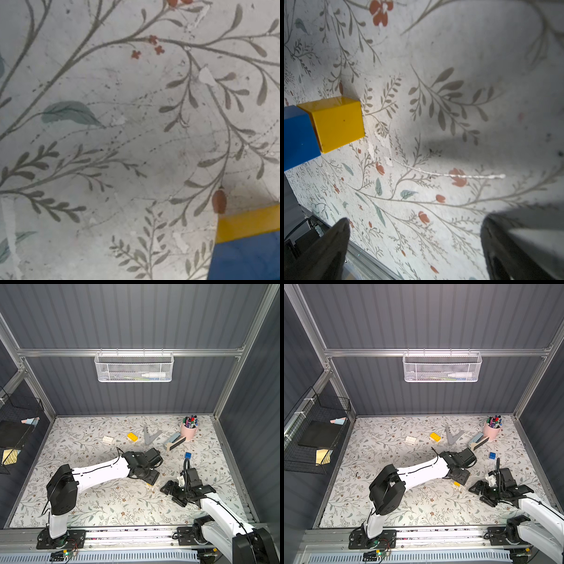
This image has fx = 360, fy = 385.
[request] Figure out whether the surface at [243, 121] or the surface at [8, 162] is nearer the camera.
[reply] The surface at [243, 121]
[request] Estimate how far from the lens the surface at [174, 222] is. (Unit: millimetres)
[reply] 177 mm
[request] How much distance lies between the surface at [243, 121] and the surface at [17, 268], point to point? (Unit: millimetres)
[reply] 124 mm
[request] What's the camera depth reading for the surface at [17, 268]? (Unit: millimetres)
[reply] 195 mm
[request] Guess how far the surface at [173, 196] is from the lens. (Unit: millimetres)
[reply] 176 mm
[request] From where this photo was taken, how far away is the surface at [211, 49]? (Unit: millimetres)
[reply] 170 mm
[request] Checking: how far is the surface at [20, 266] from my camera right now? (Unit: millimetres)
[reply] 195 mm
